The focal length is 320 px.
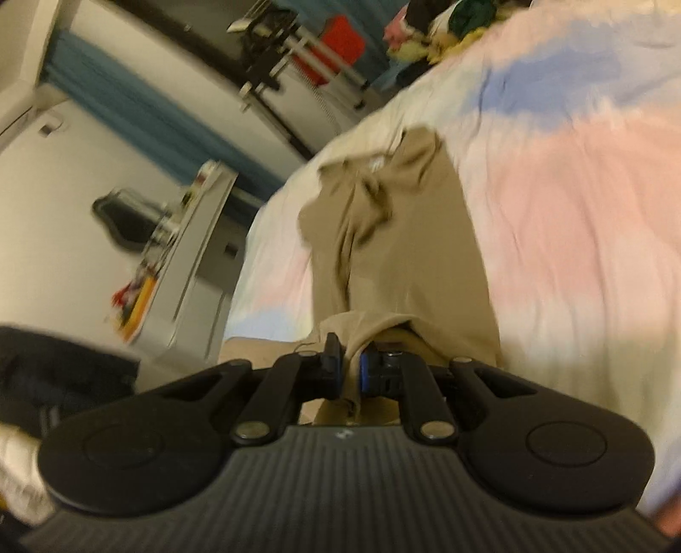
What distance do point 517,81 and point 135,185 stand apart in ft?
7.138

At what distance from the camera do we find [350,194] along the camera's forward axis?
1.744 feet

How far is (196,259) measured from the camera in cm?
148.9

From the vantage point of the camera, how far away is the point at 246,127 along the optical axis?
6.135 feet

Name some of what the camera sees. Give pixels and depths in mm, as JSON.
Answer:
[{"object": "white dresser", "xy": [192, 255], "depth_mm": 1466}]

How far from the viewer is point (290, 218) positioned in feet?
2.337

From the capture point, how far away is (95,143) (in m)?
1.540

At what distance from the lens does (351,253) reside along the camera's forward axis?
0.463 meters

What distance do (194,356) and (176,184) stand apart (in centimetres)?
137.2

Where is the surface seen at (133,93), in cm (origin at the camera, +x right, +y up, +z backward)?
(-140.2, 113.8, -148.2)

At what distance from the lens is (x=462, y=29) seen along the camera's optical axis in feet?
2.931

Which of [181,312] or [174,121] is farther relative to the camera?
[174,121]

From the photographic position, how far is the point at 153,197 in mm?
1808

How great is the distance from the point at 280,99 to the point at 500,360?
6.247 feet

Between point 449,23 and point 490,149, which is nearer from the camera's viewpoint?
point 490,149

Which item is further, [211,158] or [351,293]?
[211,158]

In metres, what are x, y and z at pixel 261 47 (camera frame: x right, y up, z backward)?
(-0.304, 0.777, -0.888)

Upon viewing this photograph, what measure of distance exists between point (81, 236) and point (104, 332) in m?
0.583
